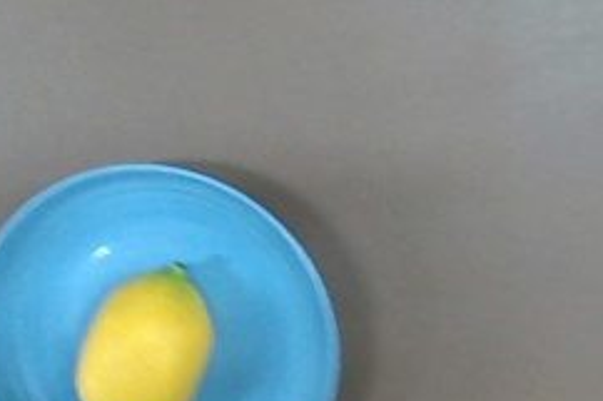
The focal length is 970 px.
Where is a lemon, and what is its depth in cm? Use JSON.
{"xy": [148, 342], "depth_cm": 47.7}
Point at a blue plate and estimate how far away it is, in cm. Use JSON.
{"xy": [103, 225], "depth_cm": 52.5}
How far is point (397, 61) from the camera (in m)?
0.507
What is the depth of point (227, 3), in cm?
50.6
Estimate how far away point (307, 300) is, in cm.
51.9
